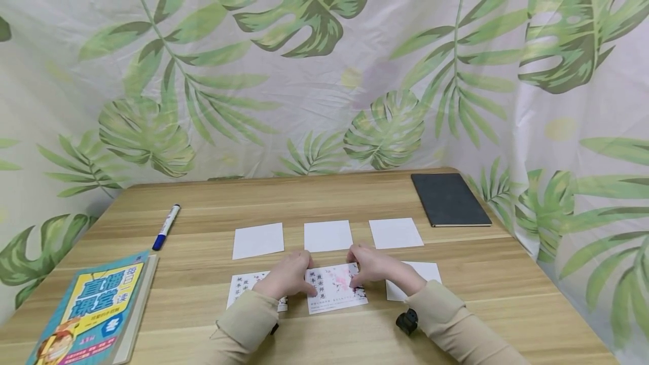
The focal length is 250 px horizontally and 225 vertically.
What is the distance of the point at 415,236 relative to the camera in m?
0.57

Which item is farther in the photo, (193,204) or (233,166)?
(233,166)

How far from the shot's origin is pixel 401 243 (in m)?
0.56

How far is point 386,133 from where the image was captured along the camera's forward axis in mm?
700

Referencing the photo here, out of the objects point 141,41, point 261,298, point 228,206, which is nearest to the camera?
point 261,298

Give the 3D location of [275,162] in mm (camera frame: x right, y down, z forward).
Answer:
(-178, -67, 725)

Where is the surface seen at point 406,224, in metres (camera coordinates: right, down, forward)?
(0.173, 0.113, 0.603)

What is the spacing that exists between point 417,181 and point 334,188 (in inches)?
9.86

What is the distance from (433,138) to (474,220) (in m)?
0.27

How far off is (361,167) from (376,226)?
0.24 metres

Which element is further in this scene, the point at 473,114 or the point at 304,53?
the point at 473,114

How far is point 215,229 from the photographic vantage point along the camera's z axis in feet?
1.94

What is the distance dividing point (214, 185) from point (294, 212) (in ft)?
0.91

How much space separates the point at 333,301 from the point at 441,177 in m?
0.51

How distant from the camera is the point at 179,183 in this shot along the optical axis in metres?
0.74

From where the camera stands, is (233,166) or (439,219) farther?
(233,166)

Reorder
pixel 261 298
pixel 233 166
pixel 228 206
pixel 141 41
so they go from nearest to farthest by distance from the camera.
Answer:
pixel 261 298 → pixel 141 41 → pixel 228 206 → pixel 233 166

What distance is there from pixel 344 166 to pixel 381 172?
12.3 cm

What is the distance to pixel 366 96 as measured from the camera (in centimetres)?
62.0

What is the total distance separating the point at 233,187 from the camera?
2.323 ft

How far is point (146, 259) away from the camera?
19.60 inches

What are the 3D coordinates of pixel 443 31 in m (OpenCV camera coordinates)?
(0.236, -0.370, 0.541)

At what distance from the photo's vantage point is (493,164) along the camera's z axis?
0.66 m
